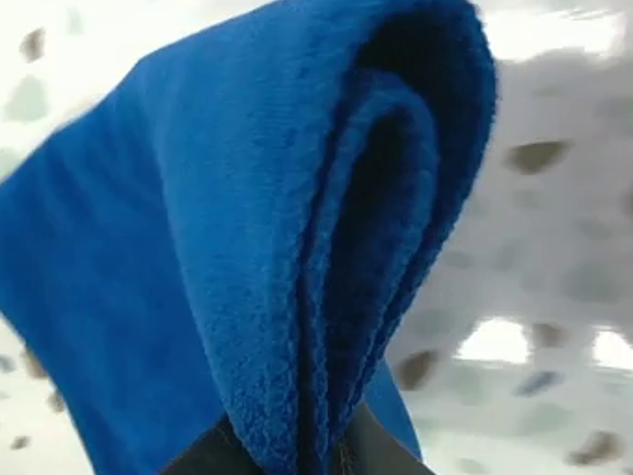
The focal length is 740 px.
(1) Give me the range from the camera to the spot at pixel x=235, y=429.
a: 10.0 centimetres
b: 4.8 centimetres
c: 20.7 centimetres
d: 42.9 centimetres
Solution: a
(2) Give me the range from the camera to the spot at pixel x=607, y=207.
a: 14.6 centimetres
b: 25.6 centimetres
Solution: b
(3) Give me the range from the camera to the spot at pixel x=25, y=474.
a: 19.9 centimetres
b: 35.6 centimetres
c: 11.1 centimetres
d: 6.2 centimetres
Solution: b
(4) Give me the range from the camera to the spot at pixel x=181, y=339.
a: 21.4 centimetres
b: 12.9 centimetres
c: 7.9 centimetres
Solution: a
